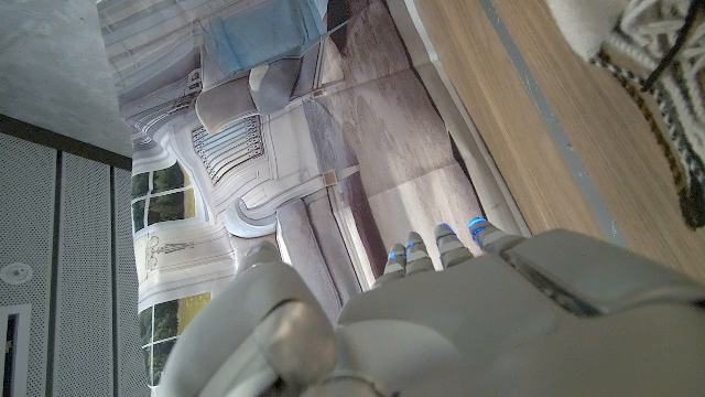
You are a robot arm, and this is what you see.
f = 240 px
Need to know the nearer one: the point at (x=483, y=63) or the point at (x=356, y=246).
the point at (x=483, y=63)
